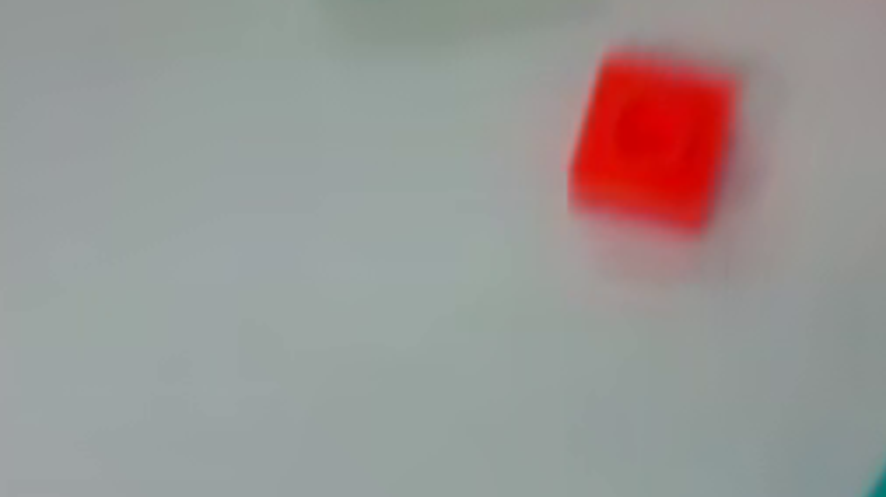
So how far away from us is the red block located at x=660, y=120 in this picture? 24cm
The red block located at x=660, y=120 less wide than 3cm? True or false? true
